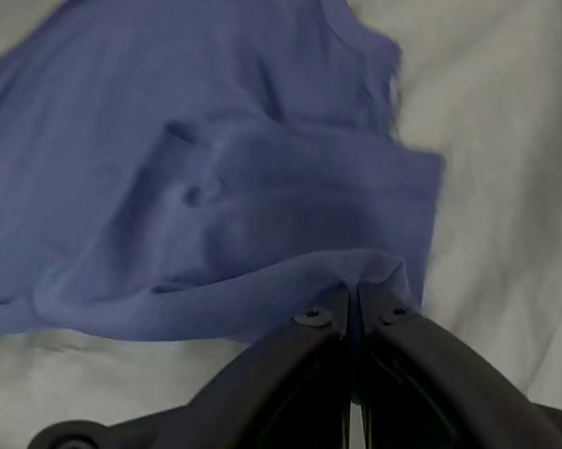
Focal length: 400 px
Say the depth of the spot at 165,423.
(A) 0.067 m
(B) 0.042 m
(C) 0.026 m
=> A
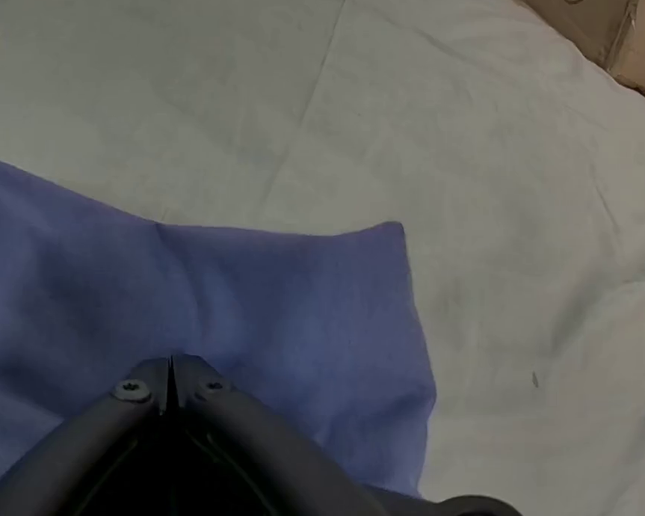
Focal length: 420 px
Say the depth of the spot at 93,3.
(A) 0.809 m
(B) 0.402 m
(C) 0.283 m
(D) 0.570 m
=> B
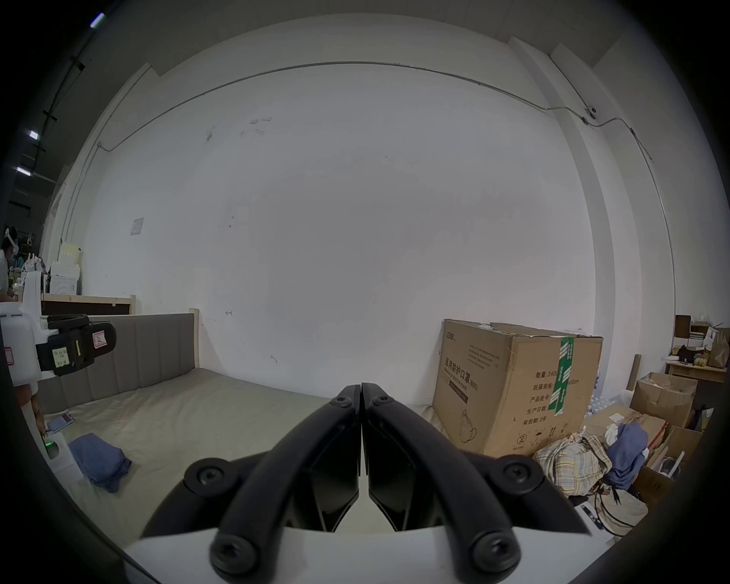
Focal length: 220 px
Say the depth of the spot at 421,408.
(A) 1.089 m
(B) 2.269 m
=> A
